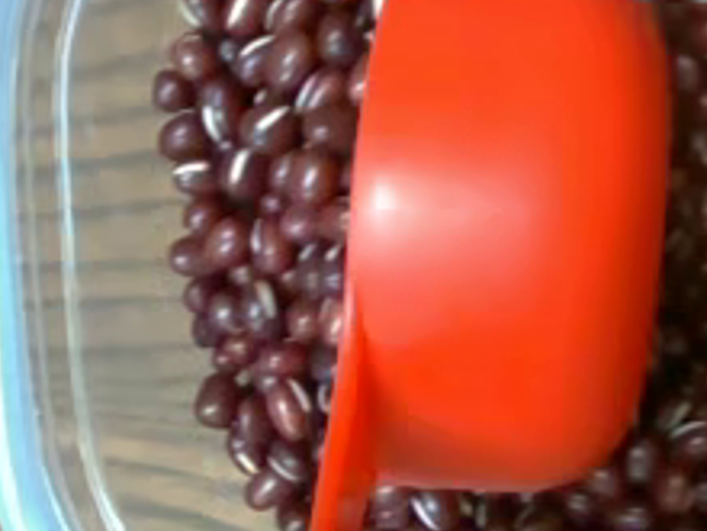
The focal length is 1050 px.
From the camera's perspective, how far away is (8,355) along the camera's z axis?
0.121 metres

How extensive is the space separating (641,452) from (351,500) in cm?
5.3

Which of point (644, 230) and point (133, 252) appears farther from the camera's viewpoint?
point (133, 252)

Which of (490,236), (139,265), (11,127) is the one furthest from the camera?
(139,265)

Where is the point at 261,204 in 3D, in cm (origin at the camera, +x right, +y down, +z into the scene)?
(-1.2, -0.8, 14.2)

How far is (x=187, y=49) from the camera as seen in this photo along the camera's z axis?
5.60 inches

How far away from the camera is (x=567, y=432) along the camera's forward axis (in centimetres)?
10.3

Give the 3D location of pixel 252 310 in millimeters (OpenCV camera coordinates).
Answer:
(-14, 6, 142)

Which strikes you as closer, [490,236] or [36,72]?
[490,236]

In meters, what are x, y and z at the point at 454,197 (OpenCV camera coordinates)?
(0.009, -0.006, 0.097)

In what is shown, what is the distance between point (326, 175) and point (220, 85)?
0.068 ft

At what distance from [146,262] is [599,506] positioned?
0.338 ft

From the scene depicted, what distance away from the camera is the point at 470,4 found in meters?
0.104

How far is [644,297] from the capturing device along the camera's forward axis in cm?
10.4

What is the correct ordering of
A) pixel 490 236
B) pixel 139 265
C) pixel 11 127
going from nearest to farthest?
pixel 490 236 < pixel 11 127 < pixel 139 265

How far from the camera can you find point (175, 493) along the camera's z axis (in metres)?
0.203

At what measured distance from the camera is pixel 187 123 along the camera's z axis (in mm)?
143

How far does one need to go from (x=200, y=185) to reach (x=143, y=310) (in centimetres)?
6.5

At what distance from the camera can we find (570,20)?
10.3 cm

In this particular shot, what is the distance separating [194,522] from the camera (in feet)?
0.660

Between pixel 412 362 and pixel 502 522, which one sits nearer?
pixel 412 362
